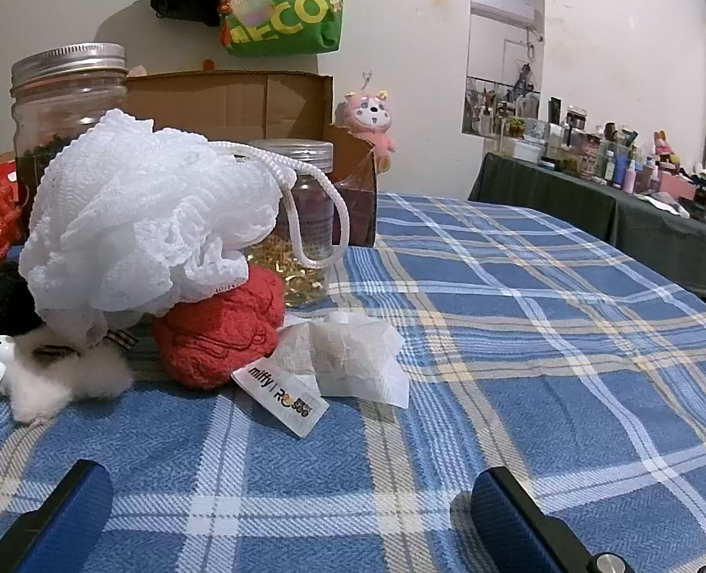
[request] Roughly how far is the surface at (x=611, y=445) from the surface at (x=37, y=233) in the actual scene? I need it in millimeters.
[reply] ~207 millimetres
[request] Roughly how far is the surface at (x=42, y=571) from the surface at (x=471, y=494) in the actual scene? I need it in millimeters.
[reply] I get 108 millimetres.
[request] Less than 460 millimetres from the camera: is that where the surface at (x=582, y=292) is?
[reply] Yes.
[request] i need the depth for the surface at (x=551, y=114)
I need it in millimeters.
[reply] The surface at (x=551, y=114) sits about 1400 millimetres away.
[request] In this image, which is closer: the surface at (x=611, y=445) or the surface at (x=570, y=275)?
[reply] The surface at (x=611, y=445), I think.
[request] How far does the camera sit from the surface at (x=471, y=494)? I need it in millimeters.
[reply] Maybe 110 millimetres.
